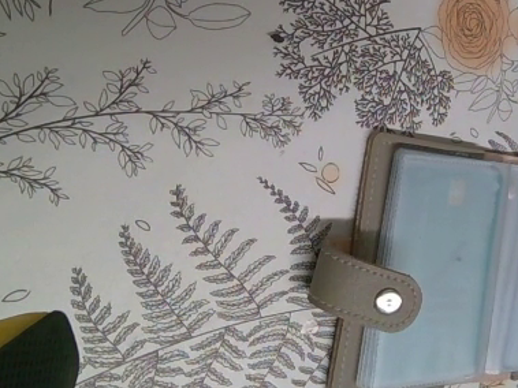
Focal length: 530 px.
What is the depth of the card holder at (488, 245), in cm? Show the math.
Actual size ≈ 9.9 cm
Edges: (443, 384), (484, 151)
Apparent size = √((484 - 443)² + (384 - 151)²) = 237 px
Distance = focal length × actual size / apparent size = 530 × 9.9 / 237 = 22.1 cm
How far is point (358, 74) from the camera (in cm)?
19.9
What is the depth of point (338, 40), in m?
0.193
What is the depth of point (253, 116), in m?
0.180
